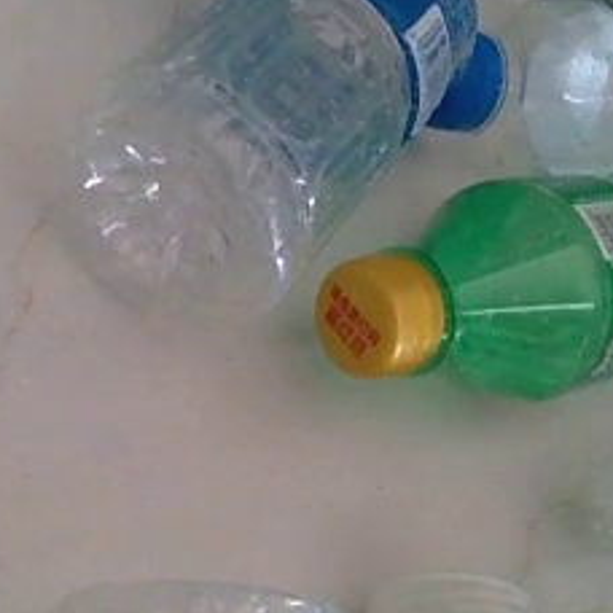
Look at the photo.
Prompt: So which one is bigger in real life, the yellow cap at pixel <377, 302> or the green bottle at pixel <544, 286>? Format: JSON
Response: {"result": "green bottle"}

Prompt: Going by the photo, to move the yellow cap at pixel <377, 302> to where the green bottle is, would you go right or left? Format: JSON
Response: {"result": "right"}

